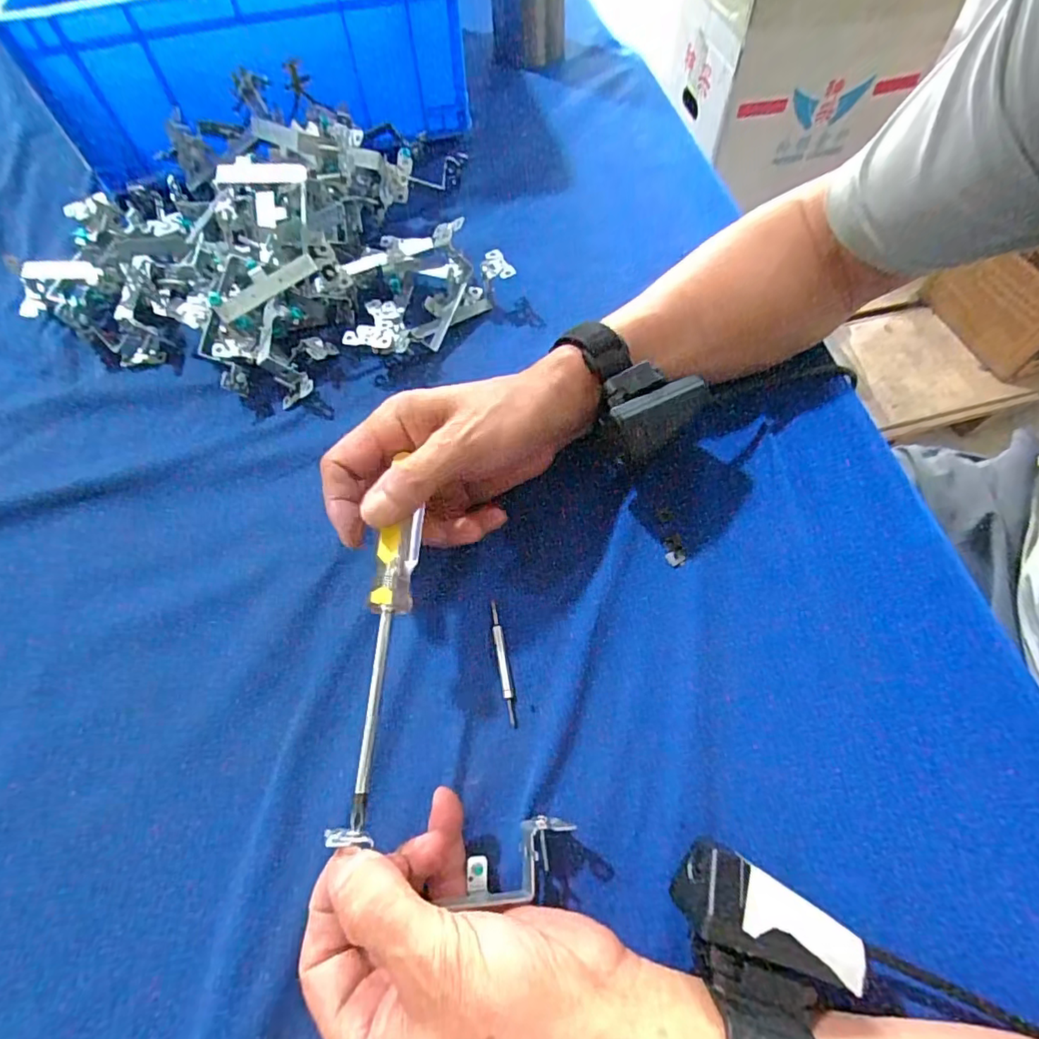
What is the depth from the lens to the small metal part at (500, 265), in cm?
40.3
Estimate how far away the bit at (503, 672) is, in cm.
30.7
